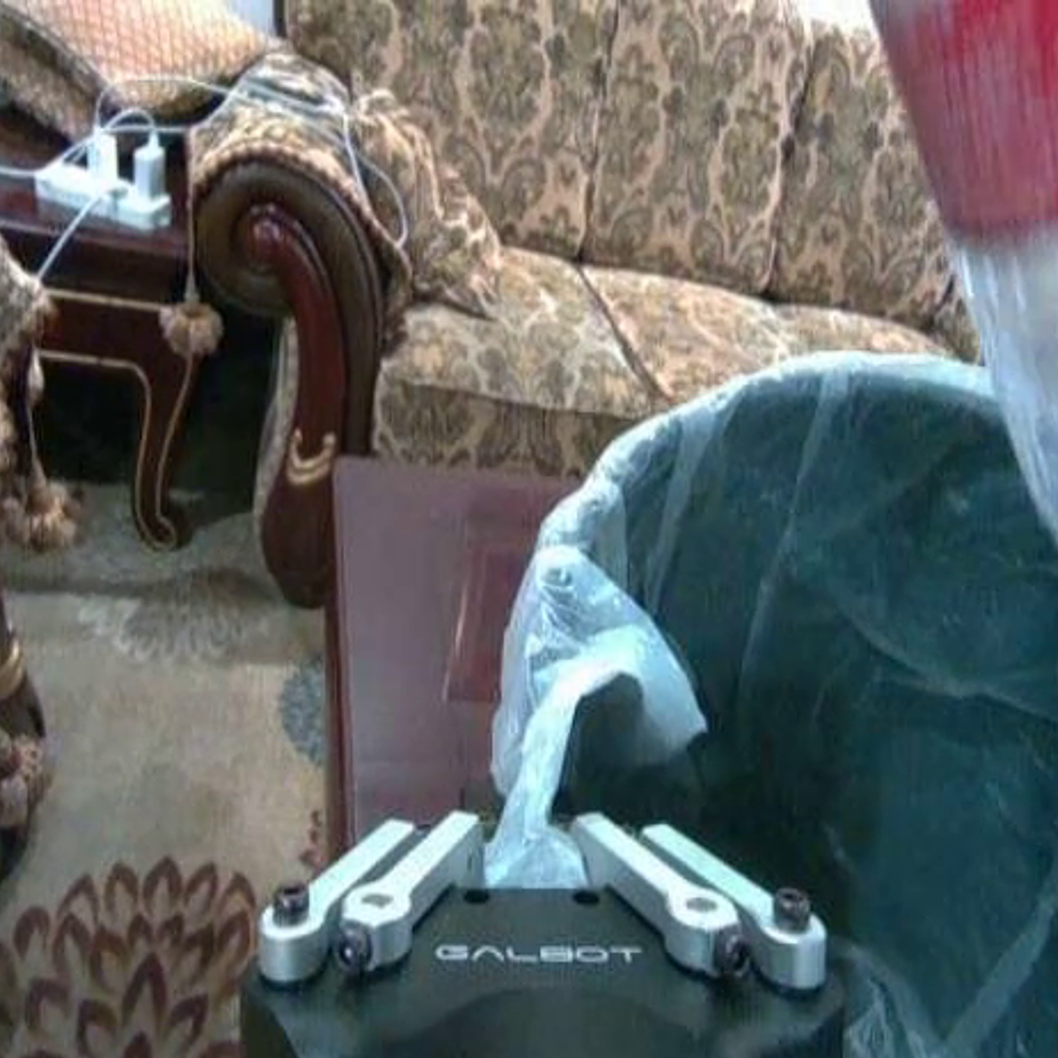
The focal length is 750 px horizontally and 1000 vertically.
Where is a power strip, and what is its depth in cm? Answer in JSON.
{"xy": [92, 184], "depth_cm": 126.9}
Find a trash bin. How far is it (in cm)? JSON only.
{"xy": [804, 640], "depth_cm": 27.0}
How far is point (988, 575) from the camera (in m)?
0.240
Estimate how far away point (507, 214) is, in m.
1.804
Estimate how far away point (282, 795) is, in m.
1.218
